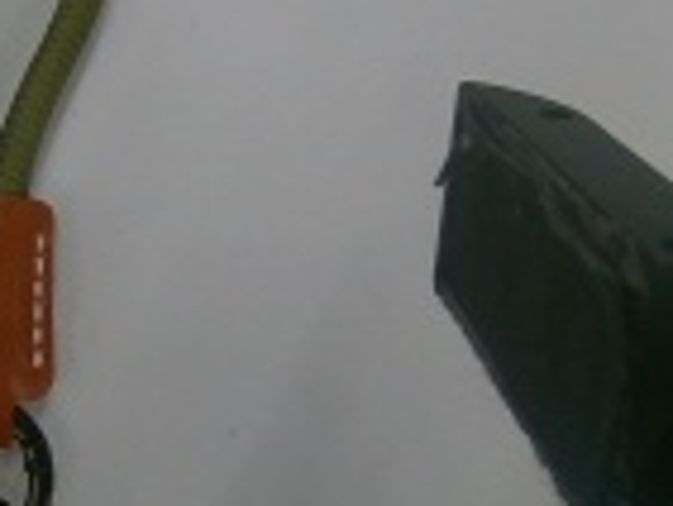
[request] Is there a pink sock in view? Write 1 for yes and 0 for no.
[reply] 0
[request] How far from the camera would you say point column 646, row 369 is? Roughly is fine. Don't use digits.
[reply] Nine centimetres.
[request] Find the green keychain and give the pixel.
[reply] column 7, row 107
